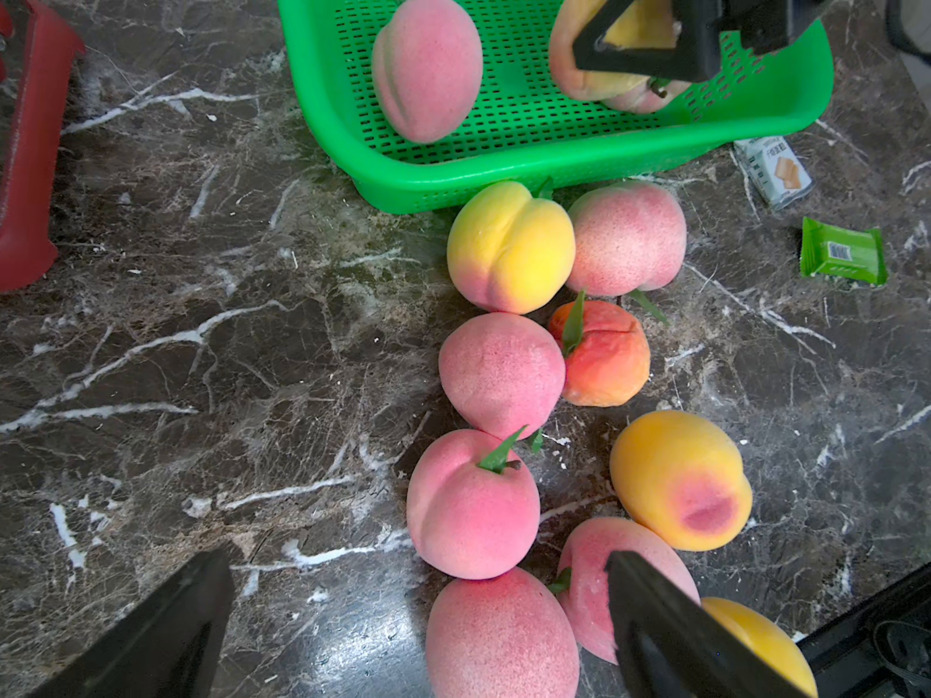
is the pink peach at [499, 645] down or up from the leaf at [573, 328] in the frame down
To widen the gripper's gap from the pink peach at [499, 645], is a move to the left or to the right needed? left
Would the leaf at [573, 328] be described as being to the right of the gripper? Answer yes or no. yes
